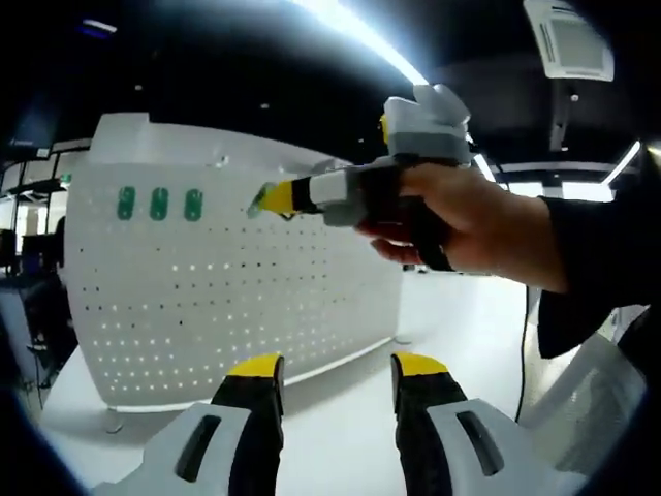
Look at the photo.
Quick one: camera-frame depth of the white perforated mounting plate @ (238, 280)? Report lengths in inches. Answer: 12
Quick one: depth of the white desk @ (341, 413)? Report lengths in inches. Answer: 11
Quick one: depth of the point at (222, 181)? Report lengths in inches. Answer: 11
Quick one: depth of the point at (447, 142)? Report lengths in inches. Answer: 5
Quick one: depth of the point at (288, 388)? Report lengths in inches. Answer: 14
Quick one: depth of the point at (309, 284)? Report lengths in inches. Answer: 15
